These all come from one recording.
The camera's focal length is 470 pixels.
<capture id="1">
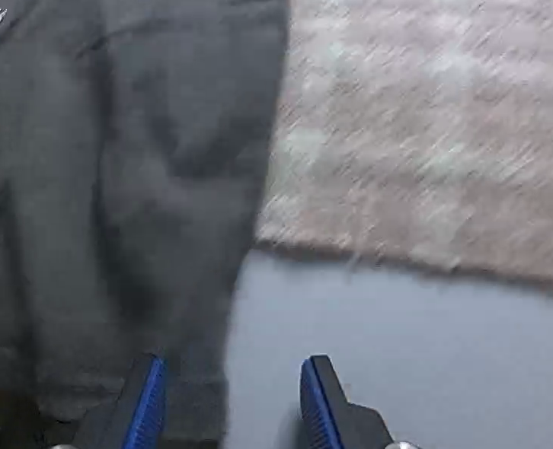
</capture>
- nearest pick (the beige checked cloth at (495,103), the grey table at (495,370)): grey table
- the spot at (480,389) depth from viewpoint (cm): 11.7
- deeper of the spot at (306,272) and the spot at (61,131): spot at (61,131)
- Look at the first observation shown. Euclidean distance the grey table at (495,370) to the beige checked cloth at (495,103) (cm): 8.5
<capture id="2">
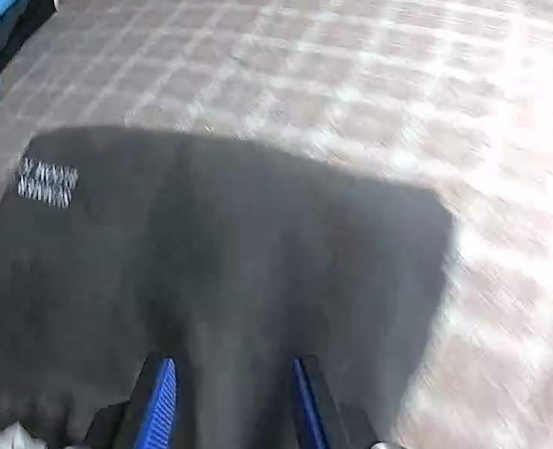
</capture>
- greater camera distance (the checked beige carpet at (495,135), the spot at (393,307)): checked beige carpet at (495,135)
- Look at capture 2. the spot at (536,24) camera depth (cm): 33.3
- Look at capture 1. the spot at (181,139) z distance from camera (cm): 16.7
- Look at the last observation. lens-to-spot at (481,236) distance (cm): 24.8
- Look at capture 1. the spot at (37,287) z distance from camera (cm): 16.5
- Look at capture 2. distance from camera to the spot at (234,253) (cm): 22.6
